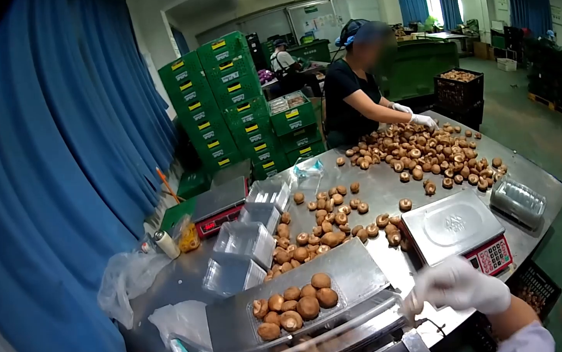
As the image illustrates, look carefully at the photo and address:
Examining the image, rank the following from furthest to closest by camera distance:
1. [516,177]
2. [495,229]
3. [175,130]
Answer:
[175,130], [516,177], [495,229]

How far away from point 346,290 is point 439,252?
291mm

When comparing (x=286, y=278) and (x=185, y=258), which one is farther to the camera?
(x=185, y=258)

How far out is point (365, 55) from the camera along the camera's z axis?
3.672 feet

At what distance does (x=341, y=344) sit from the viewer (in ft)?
1.315

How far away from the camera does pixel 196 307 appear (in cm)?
74.4

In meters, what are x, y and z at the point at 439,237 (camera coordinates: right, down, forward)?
(0.455, 0.173, 0.561)

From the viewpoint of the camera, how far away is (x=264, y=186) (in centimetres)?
109.7

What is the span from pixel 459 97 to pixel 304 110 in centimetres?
138.0

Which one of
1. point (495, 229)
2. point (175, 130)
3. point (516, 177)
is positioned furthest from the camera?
point (175, 130)

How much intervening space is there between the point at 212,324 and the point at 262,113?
5.753 ft

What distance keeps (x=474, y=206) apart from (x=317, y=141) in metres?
1.696

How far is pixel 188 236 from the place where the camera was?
3.507 feet

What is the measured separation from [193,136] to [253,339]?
193.8cm

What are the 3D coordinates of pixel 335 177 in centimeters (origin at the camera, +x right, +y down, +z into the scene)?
(26.0, 0.6, 111.1)

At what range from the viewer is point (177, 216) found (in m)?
1.722

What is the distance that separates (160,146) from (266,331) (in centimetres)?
226.5

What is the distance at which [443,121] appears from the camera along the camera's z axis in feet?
3.967

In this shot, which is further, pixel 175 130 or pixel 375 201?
pixel 175 130

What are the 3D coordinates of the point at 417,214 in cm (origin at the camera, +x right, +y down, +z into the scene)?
(42.8, 11.9, 65.4)

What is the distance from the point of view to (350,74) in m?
1.103

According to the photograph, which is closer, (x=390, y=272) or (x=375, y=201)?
(x=390, y=272)

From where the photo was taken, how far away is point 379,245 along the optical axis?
0.754 m
